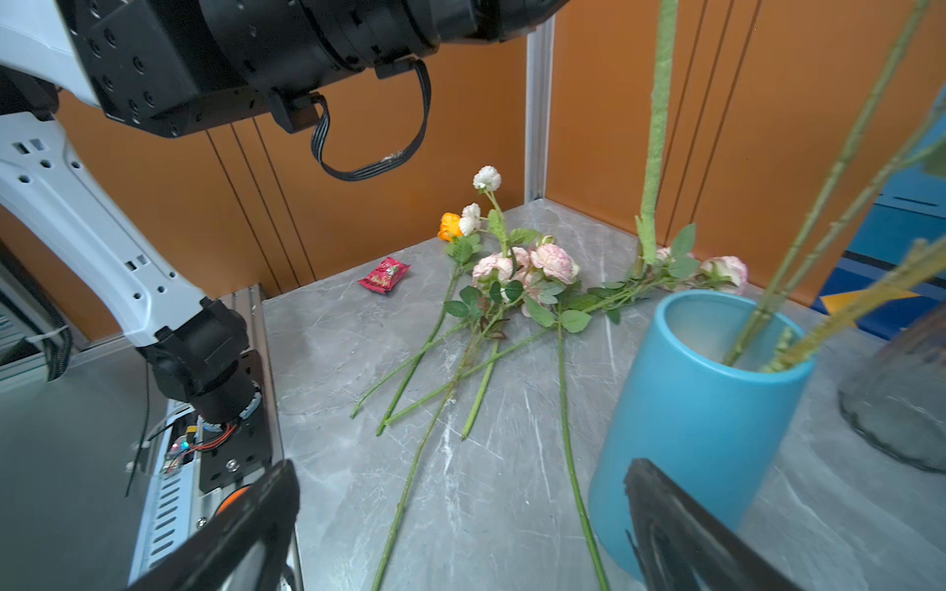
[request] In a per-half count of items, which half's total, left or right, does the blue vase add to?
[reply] Right
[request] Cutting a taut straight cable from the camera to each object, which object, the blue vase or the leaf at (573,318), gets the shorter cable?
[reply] The blue vase
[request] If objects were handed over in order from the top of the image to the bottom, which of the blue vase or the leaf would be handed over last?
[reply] The blue vase
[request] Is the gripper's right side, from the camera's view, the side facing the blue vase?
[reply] Yes
